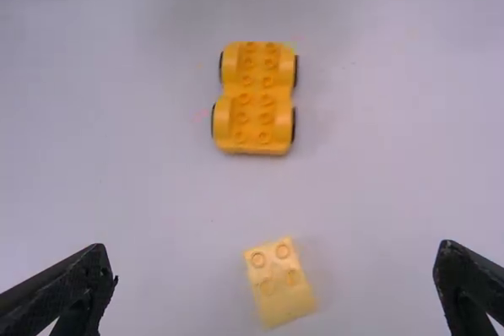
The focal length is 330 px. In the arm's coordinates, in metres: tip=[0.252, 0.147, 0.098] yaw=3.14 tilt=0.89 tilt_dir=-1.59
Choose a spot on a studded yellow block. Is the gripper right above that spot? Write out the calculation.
Studded yellow block: at (284, 296)
Where the gripper would land: (271, 278)
Error right in the picture ≈ 0.008 m
Error up in the picture ≈ -0.010 m
Picture right, in the arm's axes = (cos(yaw), sin(yaw)) = (cos(3.14), sin(3.14)) = (-1.000, 0.002)
Picture up, in the arm's axes = (-sin(yaw), cos(yaw)) = (-0.002, -1.000)
Move = error right · picture right + error up · picture up = 0.008 · (-1.000, 0.002) + (-0.010) · (-0.002, -1.000) = (-0.008, 0.010) m
Goal = tip + move = (0.252, 0.147) + (-0.008, 0.010) = (0.244, 0.157) m
Length of the move = √((-0.008)² + 0.010²) = 0.013 m
Lined up (within 0.02 m)? 0.013 < 0.02, so yes
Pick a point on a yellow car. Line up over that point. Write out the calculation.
Yellow car: at (254, 111)
Where the gripper would land: (271, 278)
Error right in the picture ≈ -0.011 m
Error up in the picture ≈ 0.113 m
Picture right, in the arm's axes = (cos(yaw), sin(yaw)) = (cos(3.14), sin(3.14)) = (-1.000, 0.002)
Picture up, in the arm's axes = (-sin(yaw), cos(yaw)) = (-0.002, -1.000)
Move = error right · picture right + error up · picture up = -0.011 · (-1.000, 0.002) + 0.113 · (-0.002, -1.000) = (0.011, -0.113) m
Goal = tip + move = (0.252, 0.147) + (0.011, -0.113) = (0.263, 0.034) m
Length of the move = √(0.011² + (-0.113)²) = 0.114 m
Already lined up (within 0.02 m)? 0.114 ≥ 0.02, so no
